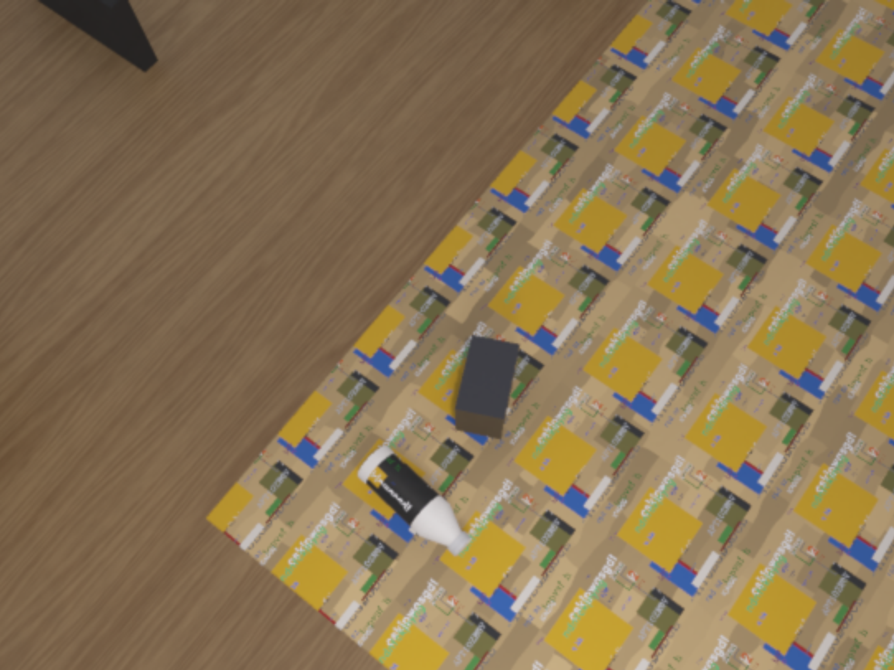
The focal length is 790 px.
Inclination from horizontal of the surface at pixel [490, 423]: 89 deg
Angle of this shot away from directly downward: 24 deg
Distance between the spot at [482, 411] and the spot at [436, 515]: 13.9cm
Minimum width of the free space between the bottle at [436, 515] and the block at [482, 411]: 8.2cm
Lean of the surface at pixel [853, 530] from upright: 90 deg
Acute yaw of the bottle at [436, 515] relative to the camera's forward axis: 44 deg
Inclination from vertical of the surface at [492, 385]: 90 deg
